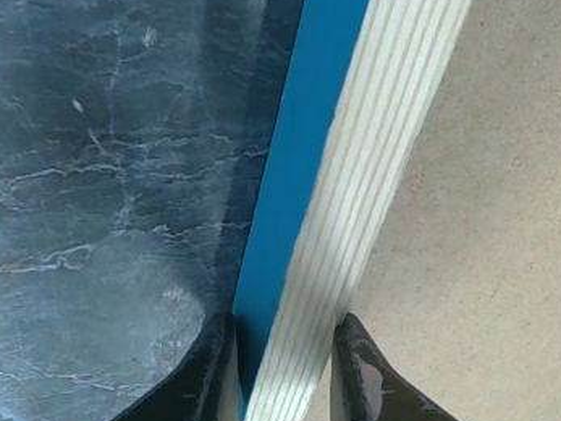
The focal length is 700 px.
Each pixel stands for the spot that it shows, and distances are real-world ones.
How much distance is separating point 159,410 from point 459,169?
0.257ft

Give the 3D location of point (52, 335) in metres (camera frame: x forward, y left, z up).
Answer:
(0.143, 0.047, -0.026)

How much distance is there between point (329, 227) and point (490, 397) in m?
0.121

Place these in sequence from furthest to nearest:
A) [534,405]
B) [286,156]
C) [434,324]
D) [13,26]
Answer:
1. [534,405]
2. [434,324]
3. [286,156]
4. [13,26]

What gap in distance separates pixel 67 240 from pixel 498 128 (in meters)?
0.083

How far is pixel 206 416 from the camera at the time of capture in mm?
88

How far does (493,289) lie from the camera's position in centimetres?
17.0

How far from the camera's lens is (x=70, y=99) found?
108mm

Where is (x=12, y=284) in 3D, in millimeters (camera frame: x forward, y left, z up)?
(131, 50, -14)

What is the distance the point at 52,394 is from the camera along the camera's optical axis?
15.6cm

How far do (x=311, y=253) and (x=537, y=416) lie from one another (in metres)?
0.150

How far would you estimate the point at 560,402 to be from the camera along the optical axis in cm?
22.8

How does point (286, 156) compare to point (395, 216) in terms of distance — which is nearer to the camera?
point (286, 156)

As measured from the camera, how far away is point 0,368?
0.145m

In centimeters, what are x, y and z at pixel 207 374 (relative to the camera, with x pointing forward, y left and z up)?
(10.2, 1.1, -2.4)

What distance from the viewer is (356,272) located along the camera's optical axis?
12.9 centimetres

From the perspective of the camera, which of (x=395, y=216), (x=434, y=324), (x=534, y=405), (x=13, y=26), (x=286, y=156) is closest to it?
(x=13, y=26)

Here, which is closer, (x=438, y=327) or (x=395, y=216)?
(x=395, y=216)

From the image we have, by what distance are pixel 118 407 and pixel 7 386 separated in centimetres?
2.8

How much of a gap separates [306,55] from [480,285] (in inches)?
3.33

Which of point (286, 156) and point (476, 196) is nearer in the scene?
point (286, 156)

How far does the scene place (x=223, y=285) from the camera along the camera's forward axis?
14.7 cm

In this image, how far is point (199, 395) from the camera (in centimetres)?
9.6
